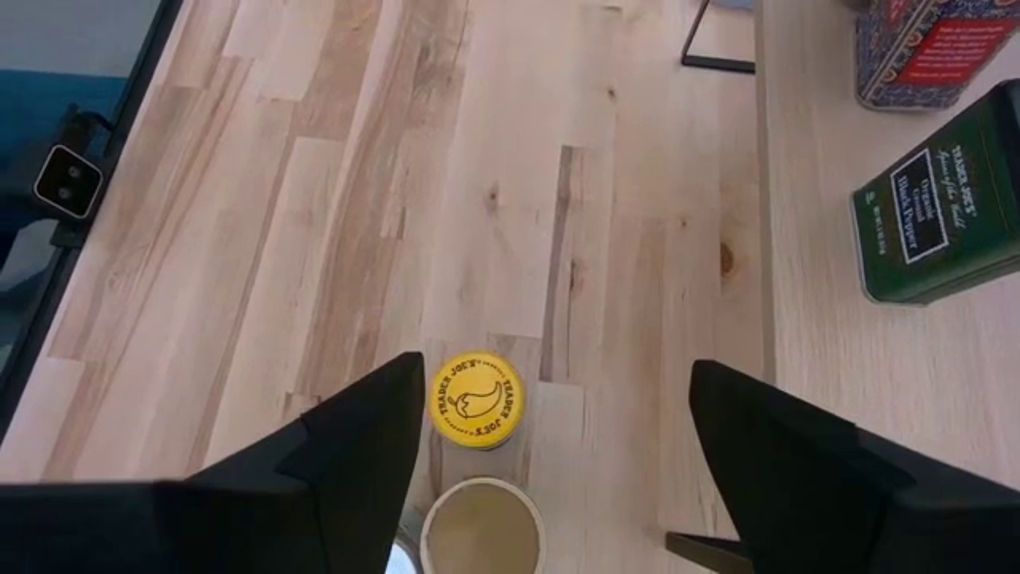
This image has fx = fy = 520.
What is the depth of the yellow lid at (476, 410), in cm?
26.0
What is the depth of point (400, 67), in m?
0.455
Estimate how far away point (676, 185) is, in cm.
42.2
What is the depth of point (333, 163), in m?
0.425
